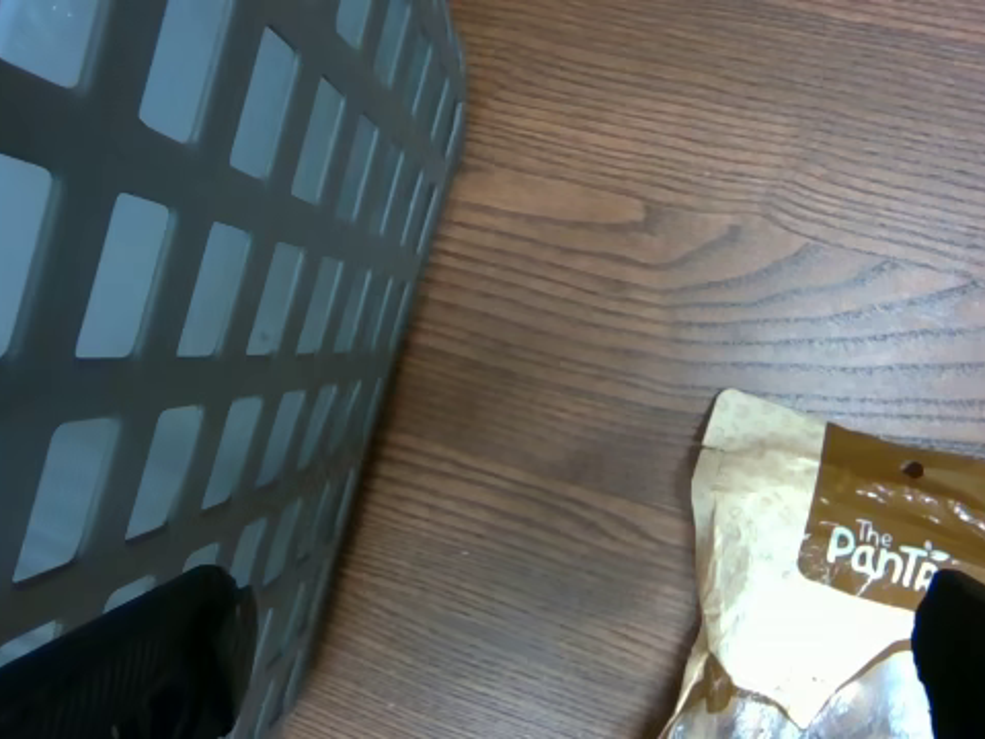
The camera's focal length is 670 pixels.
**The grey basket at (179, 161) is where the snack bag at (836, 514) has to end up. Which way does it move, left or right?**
left

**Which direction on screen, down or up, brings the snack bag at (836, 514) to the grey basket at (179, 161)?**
up

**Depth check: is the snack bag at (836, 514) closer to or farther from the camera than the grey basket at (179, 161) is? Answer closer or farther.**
farther

